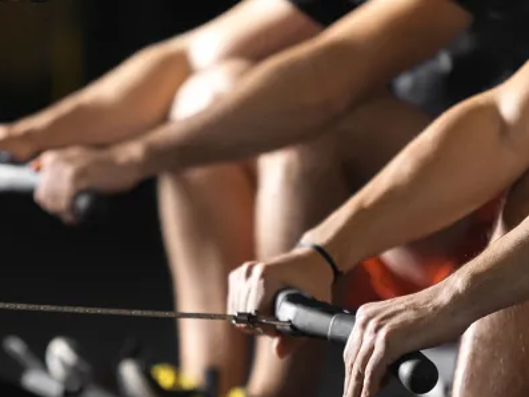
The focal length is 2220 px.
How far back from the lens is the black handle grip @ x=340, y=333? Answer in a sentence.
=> The camera's distance to the black handle grip @ x=340, y=333 comes out to 2.59m.
